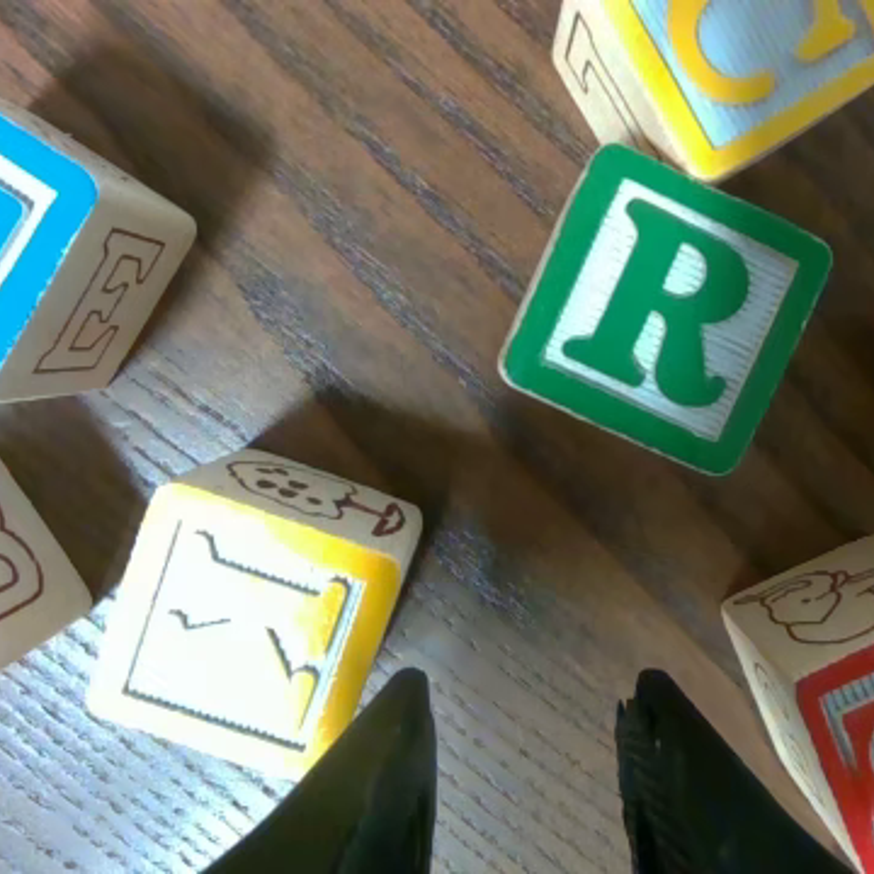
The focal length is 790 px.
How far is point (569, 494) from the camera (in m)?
0.122
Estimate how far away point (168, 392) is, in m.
0.117
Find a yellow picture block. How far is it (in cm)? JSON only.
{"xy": [253, 617], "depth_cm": 9.1}
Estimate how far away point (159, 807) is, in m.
0.125
